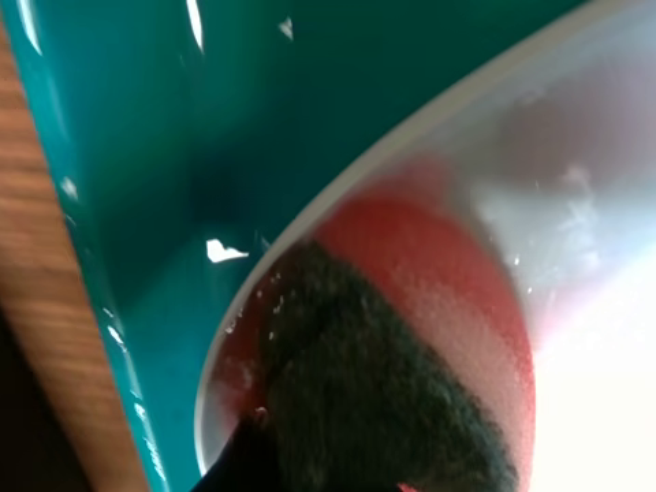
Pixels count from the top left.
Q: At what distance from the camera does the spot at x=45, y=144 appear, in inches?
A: 2.6 inches
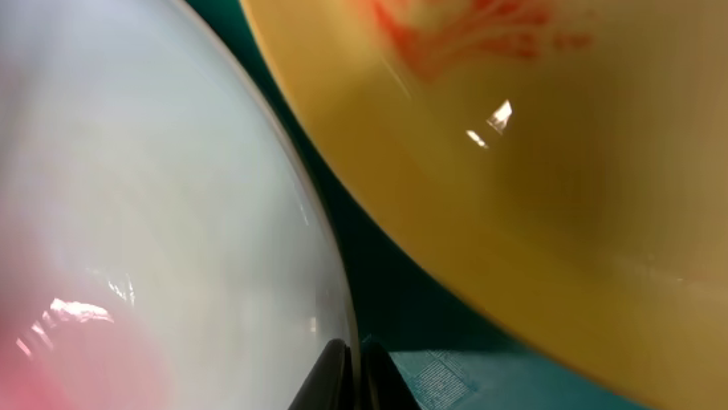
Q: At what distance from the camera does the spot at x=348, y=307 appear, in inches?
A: 3.8 inches
